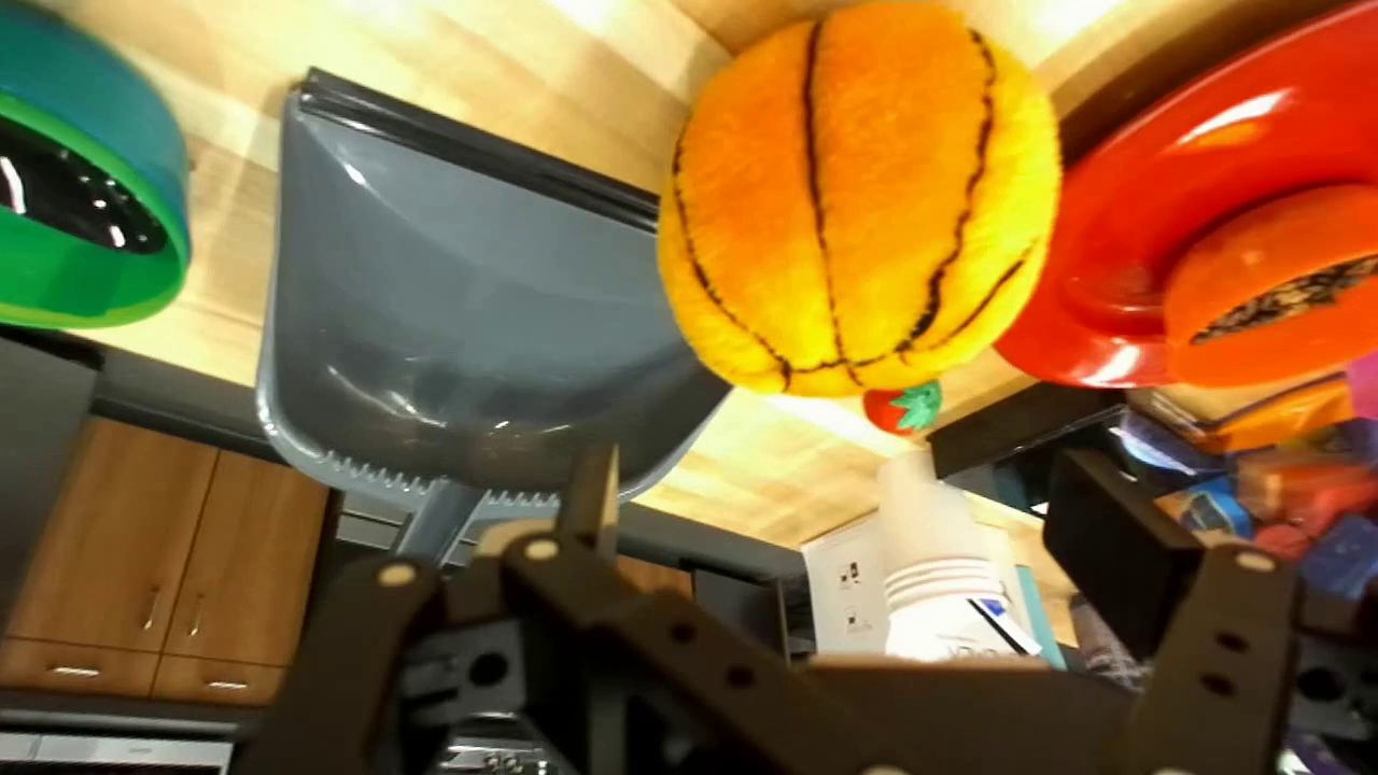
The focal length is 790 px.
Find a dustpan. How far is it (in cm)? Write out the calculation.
Location: (475, 291)
Opposite edges: (273, 259), (710, 419)
Apparent span = √((710 - 273)² + (419 - 259)²) = 465 px
True span ≈ 21.6 cm
Depth = focal length · true span / apparent span = 790 · 21.6 / 465 = 36.7 cm
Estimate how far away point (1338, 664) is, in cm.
11.0
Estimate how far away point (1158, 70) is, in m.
0.30
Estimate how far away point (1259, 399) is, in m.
0.53
